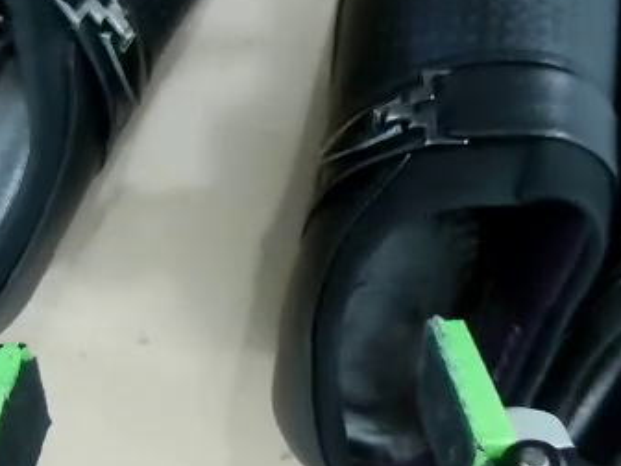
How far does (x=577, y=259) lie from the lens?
16.7 centimetres

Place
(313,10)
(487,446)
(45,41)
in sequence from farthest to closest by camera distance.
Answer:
(313,10), (45,41), (487,446)

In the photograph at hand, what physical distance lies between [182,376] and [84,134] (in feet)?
0.421

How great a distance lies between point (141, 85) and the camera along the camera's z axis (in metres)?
0.183

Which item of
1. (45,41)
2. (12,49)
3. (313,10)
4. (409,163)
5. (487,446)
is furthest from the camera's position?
(313,10)

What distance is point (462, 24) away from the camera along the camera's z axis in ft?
0.585

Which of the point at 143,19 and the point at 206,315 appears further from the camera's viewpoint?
the point at 206,315

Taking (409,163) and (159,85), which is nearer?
(409,163)

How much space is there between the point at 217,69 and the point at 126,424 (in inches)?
5.97

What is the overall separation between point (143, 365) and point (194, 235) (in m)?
0.059

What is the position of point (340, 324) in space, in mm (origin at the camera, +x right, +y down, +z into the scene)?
(9, 25, 182)

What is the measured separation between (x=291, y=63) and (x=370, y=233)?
9.2 cm

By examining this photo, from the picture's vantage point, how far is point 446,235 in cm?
22.7

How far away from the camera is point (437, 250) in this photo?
22.8 centimetres

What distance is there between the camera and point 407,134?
17.1 cm

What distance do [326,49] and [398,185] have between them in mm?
88

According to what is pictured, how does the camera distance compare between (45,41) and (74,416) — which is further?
(74,416)

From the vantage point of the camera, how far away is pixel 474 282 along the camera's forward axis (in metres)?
0.220

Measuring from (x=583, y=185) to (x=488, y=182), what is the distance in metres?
0.024

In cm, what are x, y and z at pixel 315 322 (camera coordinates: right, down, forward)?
(0.2, 2.5, 18.4)

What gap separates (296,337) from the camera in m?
0.196

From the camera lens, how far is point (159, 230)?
0.248 meters

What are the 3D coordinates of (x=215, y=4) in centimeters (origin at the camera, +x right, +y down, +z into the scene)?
(-3.3, -8.1, 22.7)
